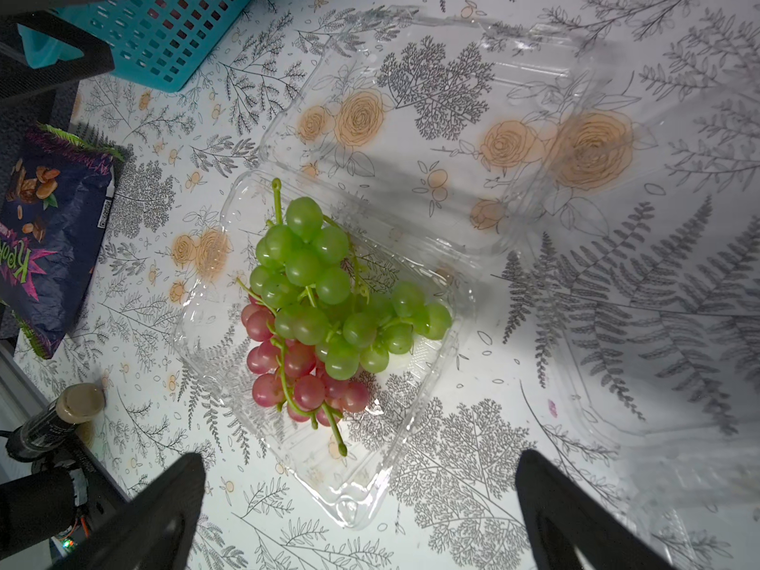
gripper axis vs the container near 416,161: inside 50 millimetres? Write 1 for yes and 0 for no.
0
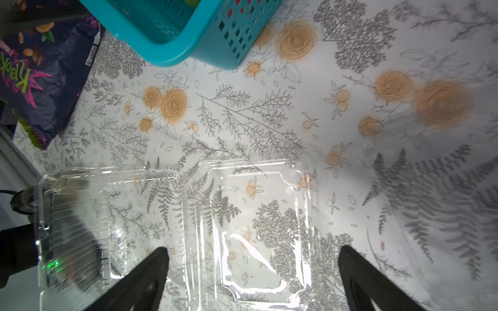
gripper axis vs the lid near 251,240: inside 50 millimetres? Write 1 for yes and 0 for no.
0
